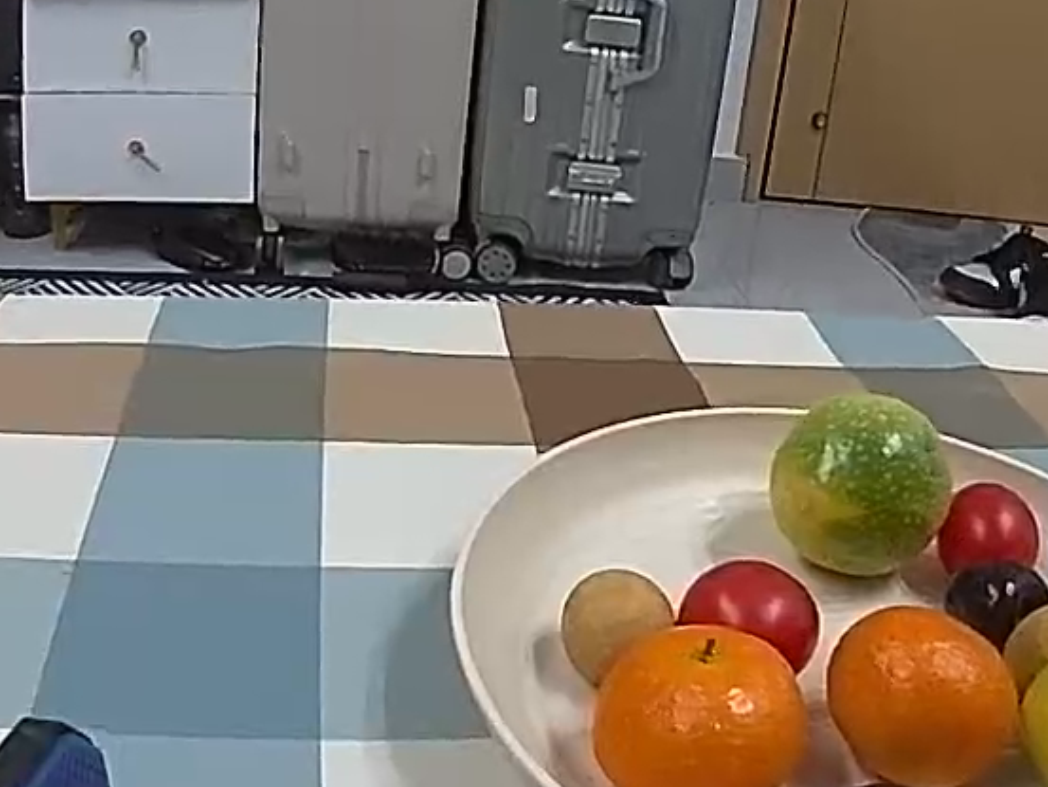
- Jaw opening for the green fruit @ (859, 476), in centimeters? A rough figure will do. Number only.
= 6
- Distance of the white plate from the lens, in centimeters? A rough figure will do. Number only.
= 40
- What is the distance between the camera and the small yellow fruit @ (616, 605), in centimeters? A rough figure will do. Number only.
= 32
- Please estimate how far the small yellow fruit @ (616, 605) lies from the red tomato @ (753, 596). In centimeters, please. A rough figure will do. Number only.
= 4
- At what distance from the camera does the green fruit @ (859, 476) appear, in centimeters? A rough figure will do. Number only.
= 36
